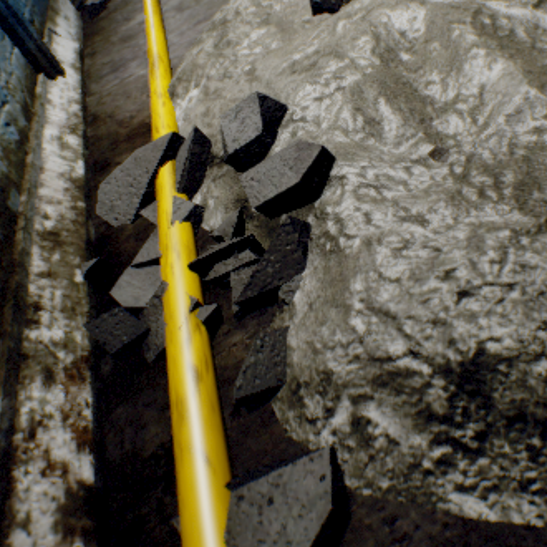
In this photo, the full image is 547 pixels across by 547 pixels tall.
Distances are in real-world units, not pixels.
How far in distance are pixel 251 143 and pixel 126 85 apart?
3.54ft

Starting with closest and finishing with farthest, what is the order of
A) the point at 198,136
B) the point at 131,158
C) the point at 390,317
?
the point at 390,317 → the point at 198,136 → the point at 131,158

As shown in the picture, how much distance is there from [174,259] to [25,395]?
14.2 inches

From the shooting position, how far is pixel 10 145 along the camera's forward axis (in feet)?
4.75

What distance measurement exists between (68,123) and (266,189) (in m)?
1.08

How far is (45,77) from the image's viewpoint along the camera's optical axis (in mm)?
1989

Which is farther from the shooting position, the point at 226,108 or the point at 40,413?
the point at 226,108

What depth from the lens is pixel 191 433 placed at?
2.83 feet

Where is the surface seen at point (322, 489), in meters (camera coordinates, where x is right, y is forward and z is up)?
(0.07, 0.75, -0.27)

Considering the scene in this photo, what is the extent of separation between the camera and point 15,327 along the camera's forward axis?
41.1 inches

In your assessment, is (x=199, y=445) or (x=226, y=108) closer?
(x=199, y=445)

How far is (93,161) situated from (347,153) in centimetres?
98

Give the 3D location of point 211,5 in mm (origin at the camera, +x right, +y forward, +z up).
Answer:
(-282, 2245, 1222)

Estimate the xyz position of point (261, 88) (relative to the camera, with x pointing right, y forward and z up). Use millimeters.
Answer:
(-33, 1395, 514)

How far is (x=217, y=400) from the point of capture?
36.4 inches

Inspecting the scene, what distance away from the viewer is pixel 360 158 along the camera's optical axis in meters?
1.08

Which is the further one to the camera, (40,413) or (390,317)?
(40,413)

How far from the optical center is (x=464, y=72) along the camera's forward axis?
42.5 inches

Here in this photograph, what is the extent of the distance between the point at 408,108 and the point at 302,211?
13.8 inches

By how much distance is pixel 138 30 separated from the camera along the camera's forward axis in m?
2.42

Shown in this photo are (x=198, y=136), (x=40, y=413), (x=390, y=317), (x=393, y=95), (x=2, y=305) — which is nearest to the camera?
(x=390, y=317)

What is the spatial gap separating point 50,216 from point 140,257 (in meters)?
0.35

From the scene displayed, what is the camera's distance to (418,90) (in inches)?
45.6
